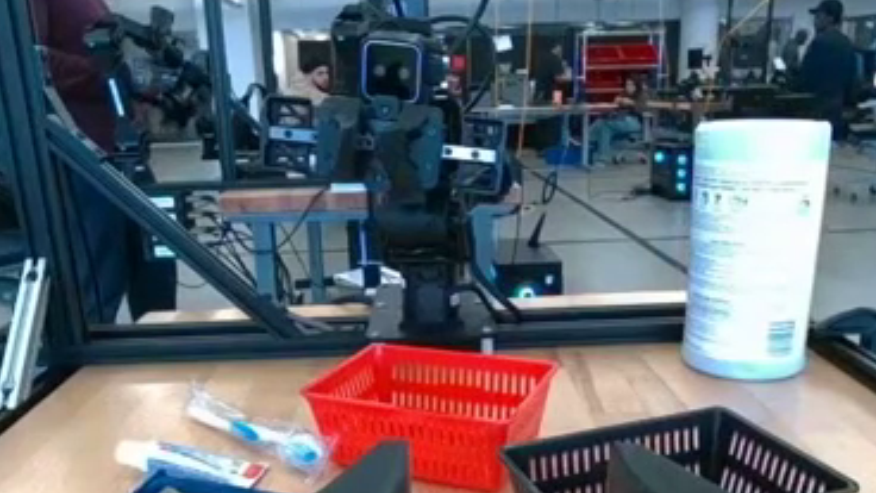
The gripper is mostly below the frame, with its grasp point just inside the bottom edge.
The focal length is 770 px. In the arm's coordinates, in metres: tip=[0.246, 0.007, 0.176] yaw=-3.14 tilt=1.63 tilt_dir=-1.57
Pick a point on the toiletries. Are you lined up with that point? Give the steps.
Toiletries: pixel (198, 482)
Spot straight below the gripper: below the picture
Error right in the picture ≈ -0.178 m
Error up in the picture ≈ 0.349 m
Picture right, in the arm's axes = (cos(yaw), sin(yaw)) = (cos(-3.14), sin(-3.14)) = (-1.000, -0.002)
Picture up, in the arm's axes = (-sin(yaw), cos(yaw)) = (0.002, -1.000)
Move = error right * picture right + error up * picture up = -0.178 * (-1.000, -0.002) + 0.349 * (0.002, -1.000) = (0.179, -0.349) m
New position = tip + move = (0.246, 0.007) + (0.179, -0.349) = (0.425, -0.342) m
Length of the move = sqrt(0.179^2 + (-0.349)^2) = 0.392 m
Lined up (within 0.02 m)? 0.392 >= 0.02, so no
